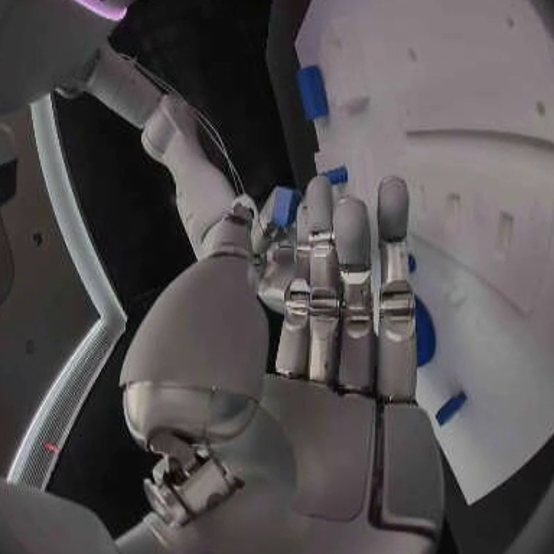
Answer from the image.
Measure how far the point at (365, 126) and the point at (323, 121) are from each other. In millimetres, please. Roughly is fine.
107 mm

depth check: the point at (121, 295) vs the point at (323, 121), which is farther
The point at (121, 295)

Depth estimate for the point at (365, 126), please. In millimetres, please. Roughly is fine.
154 mm

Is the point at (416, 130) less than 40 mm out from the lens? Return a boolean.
False

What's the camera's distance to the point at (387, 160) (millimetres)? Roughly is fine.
142 mm

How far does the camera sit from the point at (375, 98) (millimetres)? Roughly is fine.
124 mm

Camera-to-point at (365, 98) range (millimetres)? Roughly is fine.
136 mm

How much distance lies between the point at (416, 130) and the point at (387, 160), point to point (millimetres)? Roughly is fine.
46 mm

